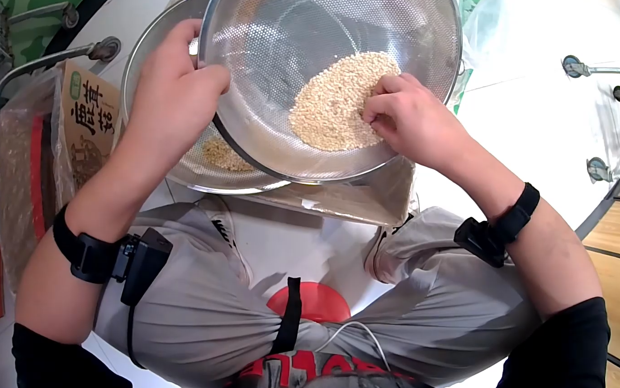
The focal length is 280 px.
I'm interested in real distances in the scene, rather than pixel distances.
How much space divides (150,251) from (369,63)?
32.2 cm

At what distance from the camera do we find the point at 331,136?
1.139 feet

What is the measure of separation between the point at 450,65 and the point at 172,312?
432 millimetres

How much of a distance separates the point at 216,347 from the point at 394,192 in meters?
0.367

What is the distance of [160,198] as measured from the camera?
68.0 centimetres

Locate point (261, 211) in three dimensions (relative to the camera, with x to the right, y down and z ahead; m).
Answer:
(-0.130, 0.045, 0.733)

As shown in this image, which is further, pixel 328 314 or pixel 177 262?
pixel 328 314

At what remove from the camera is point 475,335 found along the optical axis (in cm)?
26.4

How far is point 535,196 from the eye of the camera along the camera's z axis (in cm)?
21.4

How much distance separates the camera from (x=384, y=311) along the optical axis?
0.407 metres

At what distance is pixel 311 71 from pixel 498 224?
1.030 feet

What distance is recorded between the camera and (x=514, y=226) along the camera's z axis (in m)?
0.212

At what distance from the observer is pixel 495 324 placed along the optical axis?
0.249 metres

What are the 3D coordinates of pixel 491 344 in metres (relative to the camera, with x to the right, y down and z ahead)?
(0.228, 0.181, 0.252)

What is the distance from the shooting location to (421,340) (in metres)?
0.319

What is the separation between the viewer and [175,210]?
1.701 ft

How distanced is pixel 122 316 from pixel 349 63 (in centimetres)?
37.8

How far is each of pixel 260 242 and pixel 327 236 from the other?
18.5cm

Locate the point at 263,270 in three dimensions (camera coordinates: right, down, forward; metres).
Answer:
(-0.129, 0.209, 0.740)
